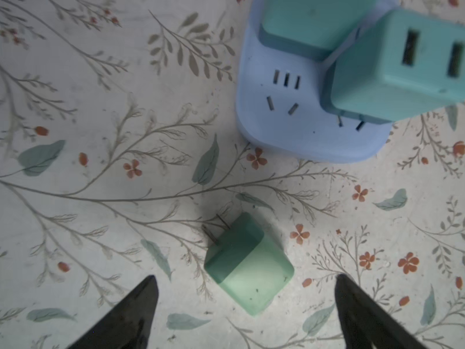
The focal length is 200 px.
1. To line the pale blue socket cube at 407,70 up vertically with the green charger at 248,265 in the picture, must the pale blue socket cube at 407,70 slide to the right?
[a] yes
[b] no
b
2. To switch this shot from landscape to portrait, suppose you rotate it a quarter turn to the left, counterclockwise. Would the green charger at 248,265 then sit below or above the pale blue socket cube at 407,70?
[a] above
[b] below
b
3. If a depth map placed the green charger at 248,265 at the distance where the pale blue socket cube at 407,70 really is, would the mapped distance for the green charger at 248,265 be too low or too high?
[a] too low
[b] too high
a
4. Measuring in pixels up from the bottom edge of the photo, is the pale blue socket cube at 407,70 at a greater height than the green charger at 248,265?
[a] no
[b] yes
b
